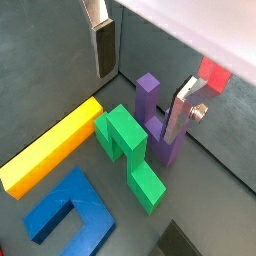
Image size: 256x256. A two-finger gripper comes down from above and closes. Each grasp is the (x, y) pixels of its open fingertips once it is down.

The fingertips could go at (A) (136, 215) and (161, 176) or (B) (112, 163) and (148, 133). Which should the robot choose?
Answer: B

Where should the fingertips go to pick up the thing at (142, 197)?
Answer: [[104, 154], [140, 122]]

